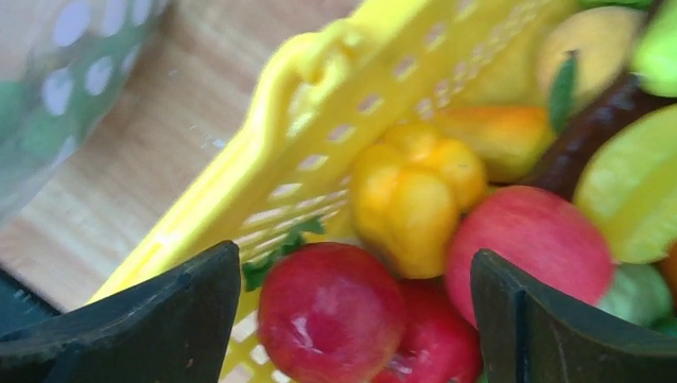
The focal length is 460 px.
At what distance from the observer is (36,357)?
0.064 m

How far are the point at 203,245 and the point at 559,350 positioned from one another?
11.3 cm

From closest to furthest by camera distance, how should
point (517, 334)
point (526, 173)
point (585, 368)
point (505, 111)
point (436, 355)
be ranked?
point (585, 368) → point (517, 334) → point (436, 355) → point (526, 173) → point (505, 111)

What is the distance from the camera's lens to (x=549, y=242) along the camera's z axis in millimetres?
191

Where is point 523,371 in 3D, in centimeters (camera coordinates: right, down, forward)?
(3.9, 3.7, 9.1)

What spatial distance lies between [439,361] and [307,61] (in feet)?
0.575

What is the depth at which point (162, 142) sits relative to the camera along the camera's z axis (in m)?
0.398

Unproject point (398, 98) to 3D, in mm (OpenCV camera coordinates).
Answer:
(27, -41, 201)

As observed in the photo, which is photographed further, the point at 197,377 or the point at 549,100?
the point at 549,100

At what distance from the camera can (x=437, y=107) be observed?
1.023ft

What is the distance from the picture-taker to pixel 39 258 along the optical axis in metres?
0.428

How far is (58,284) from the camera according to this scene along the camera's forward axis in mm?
428

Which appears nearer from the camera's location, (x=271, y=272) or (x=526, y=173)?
(x=271, y=272)

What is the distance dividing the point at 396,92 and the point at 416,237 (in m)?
0.069

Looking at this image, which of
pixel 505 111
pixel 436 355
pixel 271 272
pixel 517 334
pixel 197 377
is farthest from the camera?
pixel 505 111

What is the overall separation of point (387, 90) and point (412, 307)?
116mm

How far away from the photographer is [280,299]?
0.646ft

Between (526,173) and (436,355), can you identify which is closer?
(436,355)

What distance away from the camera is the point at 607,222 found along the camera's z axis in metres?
0.218

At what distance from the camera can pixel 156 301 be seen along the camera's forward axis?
0.321 feet

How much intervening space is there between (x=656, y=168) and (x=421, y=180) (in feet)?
0.366

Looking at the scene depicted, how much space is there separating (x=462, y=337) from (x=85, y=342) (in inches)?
7.86

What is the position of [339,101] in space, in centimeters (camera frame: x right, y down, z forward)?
(0.1, -2.9, 14.5)
